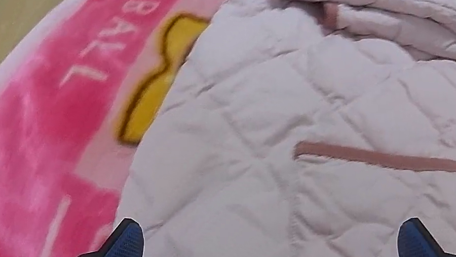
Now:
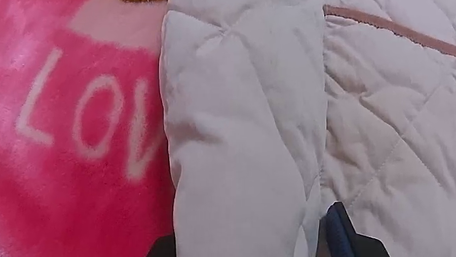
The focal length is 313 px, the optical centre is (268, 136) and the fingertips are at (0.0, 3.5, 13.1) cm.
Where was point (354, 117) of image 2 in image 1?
out of view
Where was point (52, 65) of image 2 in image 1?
[63, 212]
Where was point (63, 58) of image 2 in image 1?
[72, 206]
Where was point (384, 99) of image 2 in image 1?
[351, 240]
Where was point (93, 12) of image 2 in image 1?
[94, 155]
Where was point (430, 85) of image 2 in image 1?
[399, 214]
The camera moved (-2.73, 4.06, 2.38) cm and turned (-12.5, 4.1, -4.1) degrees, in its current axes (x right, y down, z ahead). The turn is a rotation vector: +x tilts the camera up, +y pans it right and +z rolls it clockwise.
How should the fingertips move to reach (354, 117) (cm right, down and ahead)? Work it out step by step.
In image 1: out of view, so can't triangulate
Depth by eye ≈ 13.7 cm
Right of the camera ≈ 3.9 cm
Down from the camera ≈ -0.9 cm
From the fingertips = (right, down, depth) - fingertips = (3.9, -0.9, 13.7) - (0.0, 3.5, 13.1) = (3.9, -4.4, 0.6) cm
Between the fingers? no
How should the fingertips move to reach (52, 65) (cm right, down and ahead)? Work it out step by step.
In image 1: (63, 212)
Lens distortion: too large to triangulate
Depth by eye ≈ 13.8 cm
Right of the camera ≈ -11.8 cm
Down from the camera ≈ -3.9 cm
From the fingertips = (right, down, depth) - fingertips = (-11.8, -3.9, 13.8) - (0.0, 3.5, 13.1) = (-11.8, -7.4, 0.7) cm
Between the fingers? no
